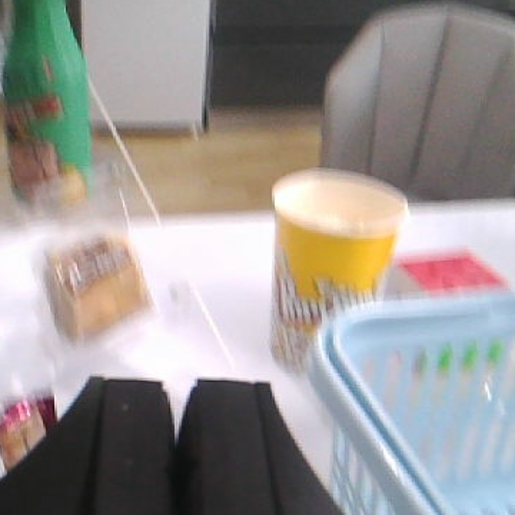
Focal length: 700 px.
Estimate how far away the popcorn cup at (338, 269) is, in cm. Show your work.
Actual size ≈ 9.7 cm
Edge pixels: (276, 269), (386, 270)
Size in the image = √((386 - 276)² + (270 - 269)²) = 110 px
Depth = focal length · actual size / size in the image = 700 · 9.7 / 110 = 61.7 cm
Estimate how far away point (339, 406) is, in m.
0.39
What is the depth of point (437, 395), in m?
0.50
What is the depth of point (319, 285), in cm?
62.1
